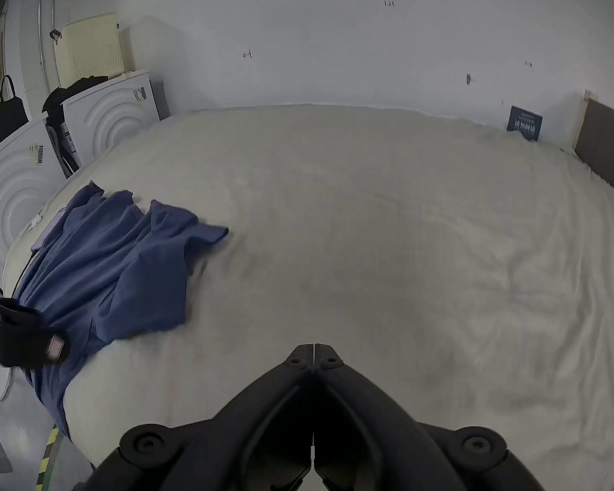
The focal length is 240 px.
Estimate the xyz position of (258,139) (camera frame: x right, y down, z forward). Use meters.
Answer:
(-0.114, -0.248, 0.519)

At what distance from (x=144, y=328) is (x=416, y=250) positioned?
11.35 inches

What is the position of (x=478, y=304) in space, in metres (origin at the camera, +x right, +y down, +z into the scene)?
(0.161, 0.056, 0.183)

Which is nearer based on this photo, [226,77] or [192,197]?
[192,197]

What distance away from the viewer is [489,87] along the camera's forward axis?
0.642m

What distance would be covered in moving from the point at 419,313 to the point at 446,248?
0.095 m

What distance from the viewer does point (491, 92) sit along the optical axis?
2.139 ft

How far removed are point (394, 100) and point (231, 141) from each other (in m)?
0.728

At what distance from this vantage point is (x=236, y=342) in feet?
0.605

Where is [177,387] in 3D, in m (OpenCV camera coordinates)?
(-0.107, 0.116, 0.155)

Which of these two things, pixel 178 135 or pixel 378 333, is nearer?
pixel 378 333

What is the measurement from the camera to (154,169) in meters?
0.474

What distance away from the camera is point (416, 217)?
27.6 cm

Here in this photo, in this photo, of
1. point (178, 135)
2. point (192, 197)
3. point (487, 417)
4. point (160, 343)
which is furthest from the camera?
point (178, 135)

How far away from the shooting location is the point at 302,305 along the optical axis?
8.08 inches

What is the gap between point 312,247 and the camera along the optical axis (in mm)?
254

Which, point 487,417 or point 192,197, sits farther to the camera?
point 192,197

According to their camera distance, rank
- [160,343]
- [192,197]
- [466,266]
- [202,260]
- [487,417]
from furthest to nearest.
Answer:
[192,197], [202,260], [466,266], [160,343], [487,417]

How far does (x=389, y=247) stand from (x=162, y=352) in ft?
0.812

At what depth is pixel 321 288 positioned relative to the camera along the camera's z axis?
21.7cm

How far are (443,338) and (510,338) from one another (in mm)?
73

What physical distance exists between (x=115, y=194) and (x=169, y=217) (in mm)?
199

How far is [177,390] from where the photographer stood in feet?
0.503
